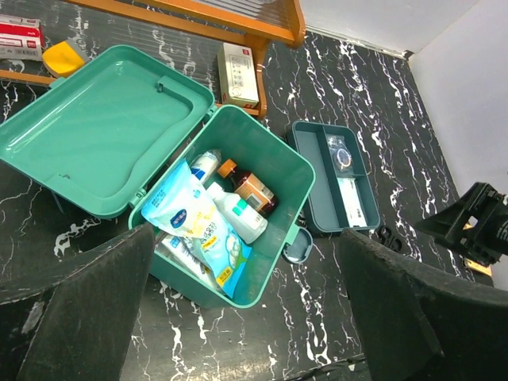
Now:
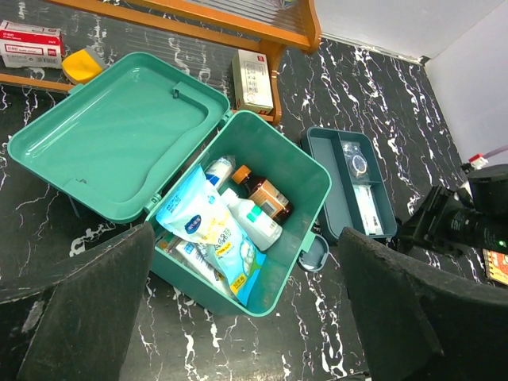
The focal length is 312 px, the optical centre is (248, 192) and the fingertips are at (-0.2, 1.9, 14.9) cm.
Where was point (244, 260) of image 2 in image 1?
[229, 253]
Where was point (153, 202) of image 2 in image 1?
[138, 196]
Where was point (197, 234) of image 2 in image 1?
[183, 228]
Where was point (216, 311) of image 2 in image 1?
[203, 304]
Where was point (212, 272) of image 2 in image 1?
[198, 266]
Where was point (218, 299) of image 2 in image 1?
[205, 292]
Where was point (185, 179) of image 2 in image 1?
[170, 173]
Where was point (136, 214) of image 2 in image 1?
[120, 209]
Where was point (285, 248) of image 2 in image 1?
[270, 240]
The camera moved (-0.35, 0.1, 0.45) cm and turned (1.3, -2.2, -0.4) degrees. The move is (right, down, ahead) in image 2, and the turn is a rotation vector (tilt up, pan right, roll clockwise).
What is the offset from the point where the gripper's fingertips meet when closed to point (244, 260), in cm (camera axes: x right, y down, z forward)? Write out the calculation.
In image 1: (229, 253)
Lens distortion: small
Corrected for the turn = (229, 253) rotated by (-1.3, 2.2, 0.4) degrees = (240, 260)
Shift in x = 240 - 244 = -4 px, too small to triangulate
Depth by eye ≈ 39.1 cm
Right of the camera = (x - centre x) × depth / focal length = (244 - 248) × 39.1 / 312 = -0.5 cm
Down from the camera = (y - centre y) × depth / focal length = (260 - 192) × 39.1 / 312 = 8.5 cm
Offset = (right, down, depth) - fingertips = (-0.5, 8.5, 39.1) - (-0.2, 1.9, 14.9) = (-0.3, 6.6, 24.2) cm
If I closed now, would that point be between the fingertips? no
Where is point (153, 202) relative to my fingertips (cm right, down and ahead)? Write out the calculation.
In image 1: (138, 196)
Lens distortion: small
Corrected for the turn = (138, 196) rotated by (-1.3, 2.2, 0.4) degrees = (151, 202)
Shift in x = 151 - 153 = -2 px, too small to triangulate
Depth by eye ≈ 30.4 cm
Right of the camera = (x - centre x) × depth / focal length = (153 - 248) × 30.4 / 312 = -9.3 cm
Down from the camera = (y - centre y) × depth / focal length = (202 - 192) × 30.4 / 312 = 1.0 cm
Offset = (right, down, depth) - fingertips = (-9.3, 1.0, 30.4) - (-0.2, 1.9, 14.9) = (-9.1, -0.9, 15.5) cm
If I closed now, would that point be between the fingertips? no
